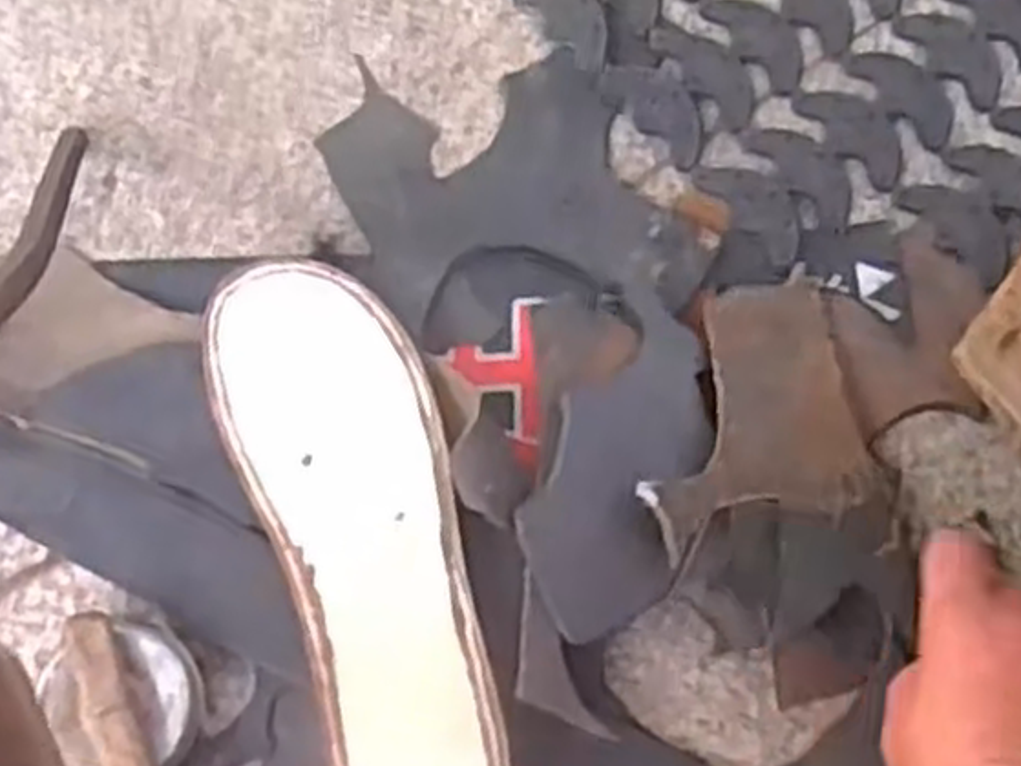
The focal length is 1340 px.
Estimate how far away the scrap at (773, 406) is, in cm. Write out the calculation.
Edges: (740, 287), (812, 513)
Real span: about 9.7 cm
Apparent span = sqrt((812 - 740)^2 + (513 - 287)^2) = 237 px
Distance from the camera = focal length * real span / apparent span = 1340 * 9.7 / 237 = 54.8 cm
